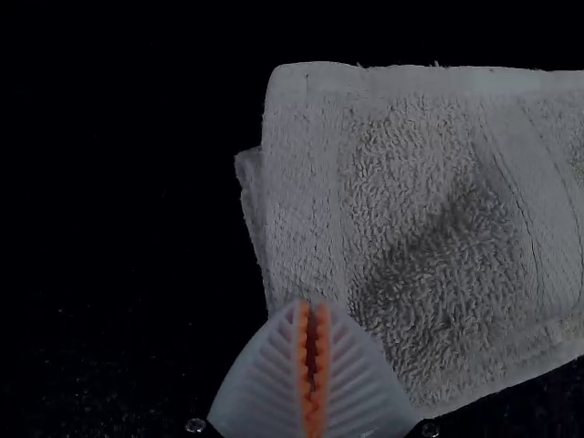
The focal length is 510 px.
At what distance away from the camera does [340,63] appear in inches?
6.48

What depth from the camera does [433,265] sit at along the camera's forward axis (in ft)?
0.488

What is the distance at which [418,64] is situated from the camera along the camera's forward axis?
0.169 meters

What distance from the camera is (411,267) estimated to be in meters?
0.148

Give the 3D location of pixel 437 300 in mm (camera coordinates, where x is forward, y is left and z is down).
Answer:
(146, -36, 22)

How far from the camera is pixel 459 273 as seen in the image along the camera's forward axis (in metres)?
0.149

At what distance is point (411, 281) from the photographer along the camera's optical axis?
0.147 metres

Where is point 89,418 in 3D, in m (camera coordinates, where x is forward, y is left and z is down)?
(0.129, 0.070, 0.058)

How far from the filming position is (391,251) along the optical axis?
0.149 meters

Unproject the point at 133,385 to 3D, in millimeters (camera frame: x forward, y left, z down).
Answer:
(134, 55, 47)

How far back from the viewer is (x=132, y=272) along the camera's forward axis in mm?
143

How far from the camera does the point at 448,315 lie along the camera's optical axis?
0.478ft
